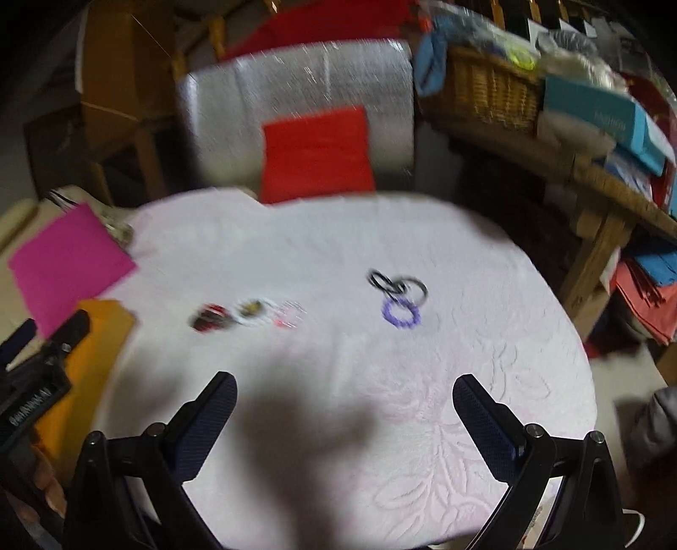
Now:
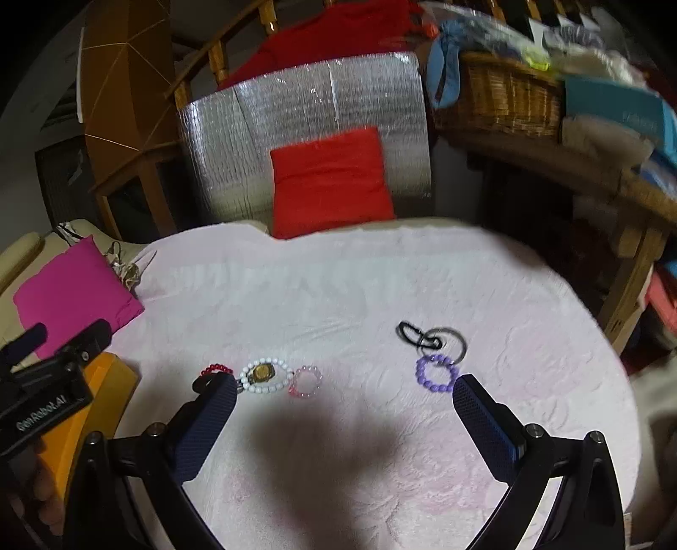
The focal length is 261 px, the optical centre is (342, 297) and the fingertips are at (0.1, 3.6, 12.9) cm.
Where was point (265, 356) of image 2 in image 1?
[254, 296]
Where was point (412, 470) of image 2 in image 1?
[377, 385]
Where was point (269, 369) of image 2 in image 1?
[258, 306]
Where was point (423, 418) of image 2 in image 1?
[387, 345]
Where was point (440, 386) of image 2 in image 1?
[403, 322]
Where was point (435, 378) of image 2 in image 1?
[399, 316]
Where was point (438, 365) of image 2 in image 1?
[402, 307]
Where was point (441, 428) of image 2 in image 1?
[403, 355]
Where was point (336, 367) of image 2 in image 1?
[316, 304]
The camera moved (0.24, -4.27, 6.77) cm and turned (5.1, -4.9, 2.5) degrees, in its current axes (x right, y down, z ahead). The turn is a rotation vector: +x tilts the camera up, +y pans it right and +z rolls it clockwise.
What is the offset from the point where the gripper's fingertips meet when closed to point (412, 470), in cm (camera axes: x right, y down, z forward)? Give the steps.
In image 1: (377, 385)
Lens distortion: too large to triangulate
Depth ≈ 20.6 cm
Right of the camera ≈ 6.8 cm
Down from the camera ≈ 16.8 cm
Offset = (right, down, depth) - fingertips = (6.8, 16.8, 20.6) - (0.1, 3.6, 12.9) = (6.7, 13.2, 7.7) cm
Between the fingers? no
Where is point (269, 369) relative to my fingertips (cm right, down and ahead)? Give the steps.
In image 1: (258, 306)
Lens distortion: too large to triangulate
Depth ≈ 33.2 cm
Right of the camera ≈ -9.8 cm
Down from the camera ≈ 9.7 cm
Offset = (right, down, depth) - fingertips = (-9.8, 9.7, 33.2) - (0.1, 3.6, 12.9) = (-9.9, 6.1, 20.3) cm
Between the fingers? no
